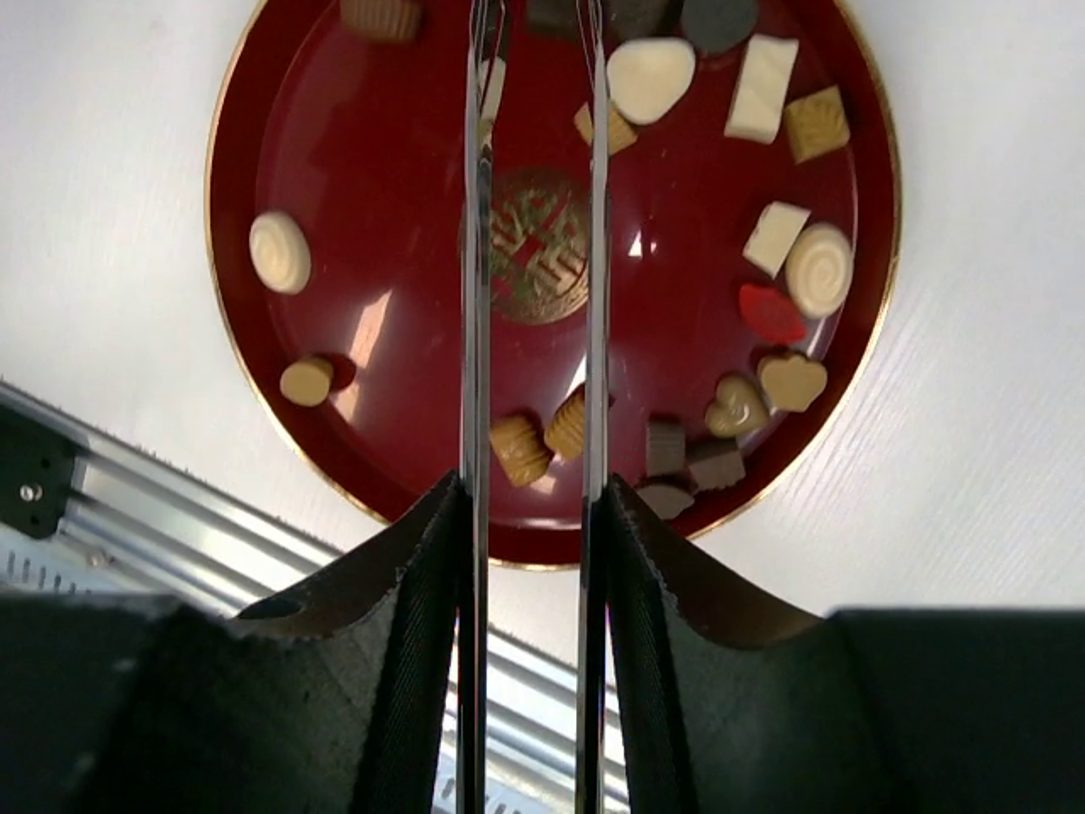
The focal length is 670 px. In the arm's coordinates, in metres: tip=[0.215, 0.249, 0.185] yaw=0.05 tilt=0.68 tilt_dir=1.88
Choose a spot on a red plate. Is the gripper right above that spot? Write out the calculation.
Red plate: at (336, 128)
Where the gripper would land: (612, 368)
Error right in the image: about -0.130 m
Error up in the image: about 0.109 m
Image right, in the arm's axes = (cos(yaw), sin(yaw)) = (cos(0.05), sin(0.05)) = (0.999, 0.050)
Image up, in the arm's axes = (-sin(yaw), cos(yaw)) = (-0.050, 0.999)
Move = error right * image right + error up * image up = -0.130 * (0.999, 0.050) + 0.109 * (-0.050, 0.999) = (-0.135, 0.102) m
Goal = tip + move = (0.215, 0.249) + (-0.135, 0.102) = (0.080, 0.351) m
Distance to move = sqrt((-0.135)^2 + 0.102^2) = 0.169 m
Lined up (within 0.02 m)? 0.169 >= 0.02, so no
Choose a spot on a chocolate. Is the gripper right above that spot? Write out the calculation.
Chocolate: at (717, 467)
Where the gripper would land: (612, 368)
Error right in the image: about 0.049 m
Error up in the image: about -0.041 m
Image right, in the arm's axes = (cos(yaw), sin(yaw)) = (cos(0.05), sin(0.05)) = (0.999, 0.050)
Image up, in the arm's axes = (-sin(yaw), cos(yaw)) = (-0.050, 0.999)
Move = error right * image right + error up * image up = 0.049 * (0.999, 0.050) + (-0.041) * (-0.050, 0.999) = (0.051, -0.039) m
Goal = tip + move = (0.215, 0.249) + (0.051, -0.039) = (0.266, 0.210) m
Distance to move = sqrt(0.051^2 + (-0.039)^2) = 0.064 m
Lined up (within 0.02 m)? 0.064 >= 0.02, so no
